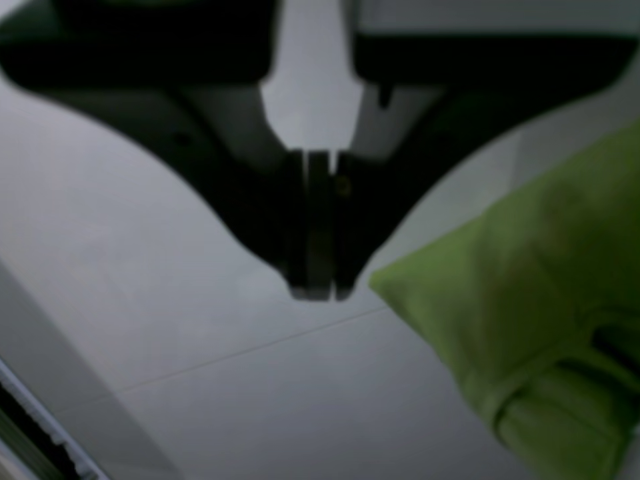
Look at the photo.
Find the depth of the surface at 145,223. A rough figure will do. About 0.27 meters.
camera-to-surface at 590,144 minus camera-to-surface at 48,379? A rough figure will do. Roughly -0.12 meters.
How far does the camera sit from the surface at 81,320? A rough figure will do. Approximately 0.32 meters.
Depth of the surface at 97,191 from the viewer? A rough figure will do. Estimated at 0.26 meters.
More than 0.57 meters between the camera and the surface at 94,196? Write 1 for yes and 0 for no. 0
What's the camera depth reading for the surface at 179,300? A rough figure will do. 0.30 meters.
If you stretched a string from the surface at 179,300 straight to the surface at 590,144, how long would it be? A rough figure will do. ~0.31 meters
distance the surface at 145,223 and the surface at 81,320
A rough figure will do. The distance is about 0.12 meters.
